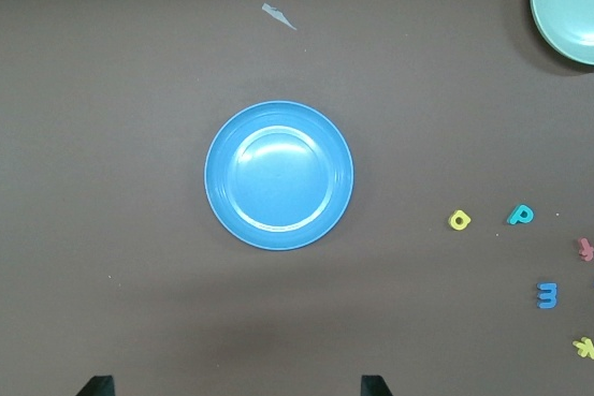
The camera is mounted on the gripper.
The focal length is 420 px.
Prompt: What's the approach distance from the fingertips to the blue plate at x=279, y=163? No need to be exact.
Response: 0.42 m

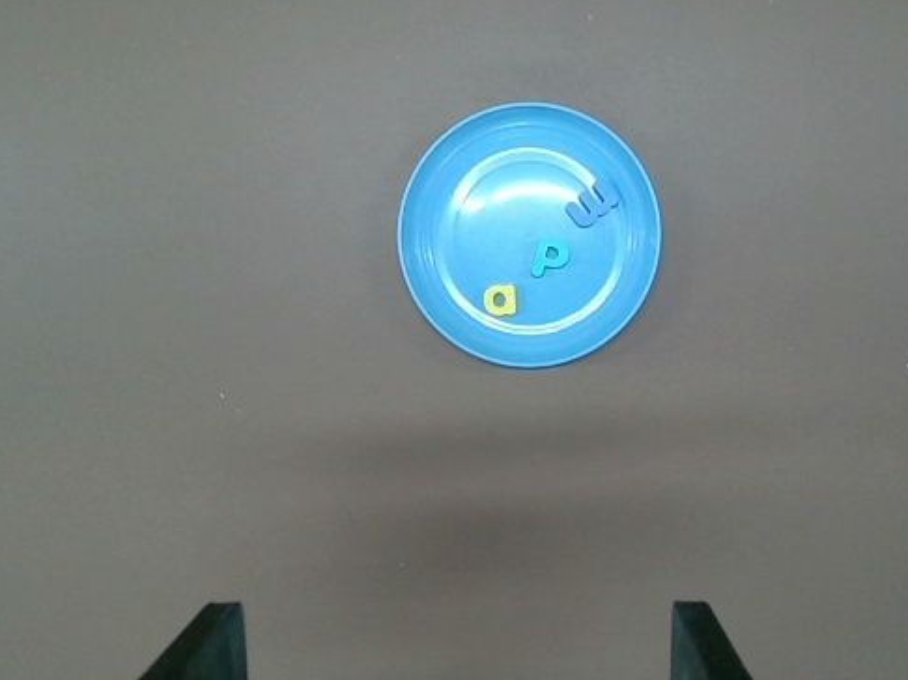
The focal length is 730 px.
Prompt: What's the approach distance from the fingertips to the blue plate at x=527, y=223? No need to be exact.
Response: 0.41 m

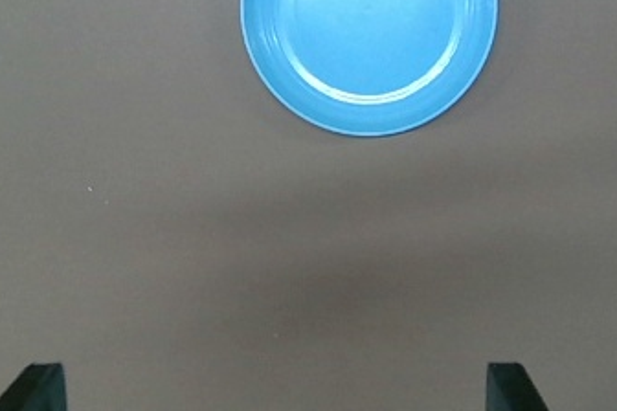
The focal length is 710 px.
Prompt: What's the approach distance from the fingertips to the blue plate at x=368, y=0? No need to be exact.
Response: 0.41 m

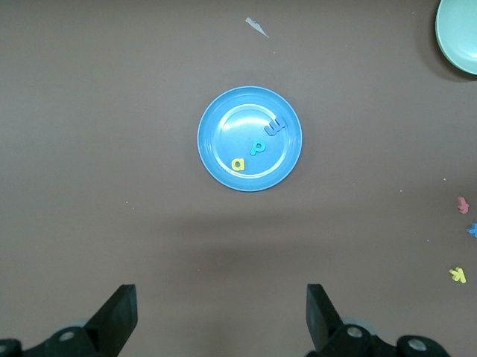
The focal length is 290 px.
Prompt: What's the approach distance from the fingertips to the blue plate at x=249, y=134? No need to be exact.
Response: 0.41 m

